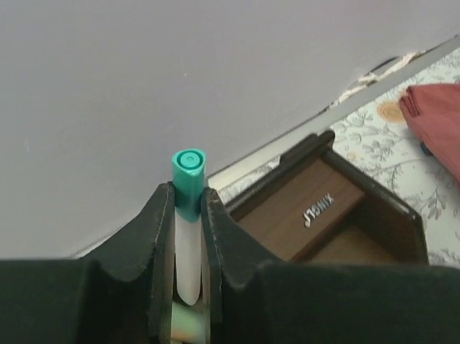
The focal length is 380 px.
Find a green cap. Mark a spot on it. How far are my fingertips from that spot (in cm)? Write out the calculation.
Where the fingertips would meet: at (187, 194), depth: about 14.9 cm
Green cap: at (189, 162), depth: about 13.4 cm
Ahead = object depth - fingertip depth = 13.4 - 14.9 = -1.5 cm
Right of the fingertips: about 0.1 cm
Down from the fingertips: about -1.3 cm
Straight-line distance = sqrt(ahead^2 + right^2 + down^2) = sqrt((-1.5)^2 + 0.1^2 + (-1.3)^2) = 2.0 cm
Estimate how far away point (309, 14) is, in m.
0.398
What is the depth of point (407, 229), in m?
0.233
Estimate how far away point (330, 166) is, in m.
0.261
